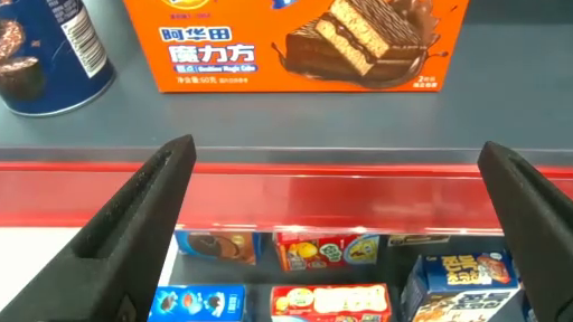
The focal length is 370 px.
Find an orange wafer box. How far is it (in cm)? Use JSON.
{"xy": [297, 28], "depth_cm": 20.1}
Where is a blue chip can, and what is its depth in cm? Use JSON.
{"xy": [28, 34], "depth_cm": 18.9}
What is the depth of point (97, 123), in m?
0.211
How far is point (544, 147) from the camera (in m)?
0.196
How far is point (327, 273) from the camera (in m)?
0.592
